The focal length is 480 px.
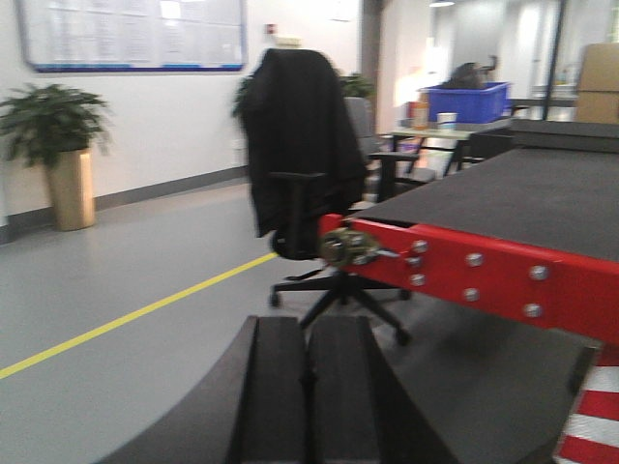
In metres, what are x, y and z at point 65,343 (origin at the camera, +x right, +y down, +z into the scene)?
(-0.925, 0.508, 1.884)

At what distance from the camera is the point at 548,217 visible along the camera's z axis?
0.746 m

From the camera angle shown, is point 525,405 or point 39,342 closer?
point 525,405

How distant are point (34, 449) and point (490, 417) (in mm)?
1334

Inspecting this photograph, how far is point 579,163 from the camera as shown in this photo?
1033mm

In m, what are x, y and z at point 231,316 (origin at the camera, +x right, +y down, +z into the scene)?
(-0.294, 0.438, 2.039)

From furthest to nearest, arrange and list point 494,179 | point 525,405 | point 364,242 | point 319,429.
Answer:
point 525,405 > point 494,179 > point 364,242 > point 319,429

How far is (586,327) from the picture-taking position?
0.564 metres

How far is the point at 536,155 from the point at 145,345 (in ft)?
4.934

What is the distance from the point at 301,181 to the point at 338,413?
1.496 meters

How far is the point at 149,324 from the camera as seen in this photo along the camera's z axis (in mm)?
2004

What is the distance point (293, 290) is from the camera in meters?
2.059

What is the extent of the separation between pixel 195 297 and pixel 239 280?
0.249 metres

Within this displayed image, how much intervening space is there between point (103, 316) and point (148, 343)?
0.351 m

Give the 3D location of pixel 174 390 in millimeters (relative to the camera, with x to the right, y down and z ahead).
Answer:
(-417, 582, 1586)

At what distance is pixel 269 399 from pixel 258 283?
228.1cm

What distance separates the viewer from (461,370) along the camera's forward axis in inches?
66.12

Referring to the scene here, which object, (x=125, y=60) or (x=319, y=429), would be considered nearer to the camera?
(x=319, y=429)

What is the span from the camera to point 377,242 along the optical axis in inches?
29.18

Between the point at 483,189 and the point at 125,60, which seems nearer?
the point at 483,189

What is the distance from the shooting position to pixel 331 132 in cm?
171.8

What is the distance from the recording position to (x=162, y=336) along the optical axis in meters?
1.907

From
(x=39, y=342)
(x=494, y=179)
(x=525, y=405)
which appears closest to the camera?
(x=494, y=179)
